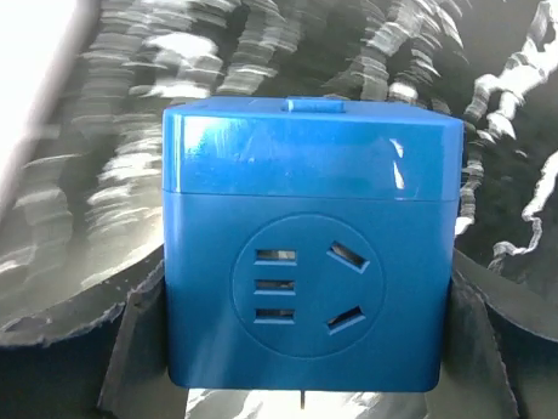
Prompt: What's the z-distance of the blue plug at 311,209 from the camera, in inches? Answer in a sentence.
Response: In camera coordinates, the blue plug at 311,209 has a depth of 3.6in.

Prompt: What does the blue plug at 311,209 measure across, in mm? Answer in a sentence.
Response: The width of the blue plug at 311,209 is 57mm.

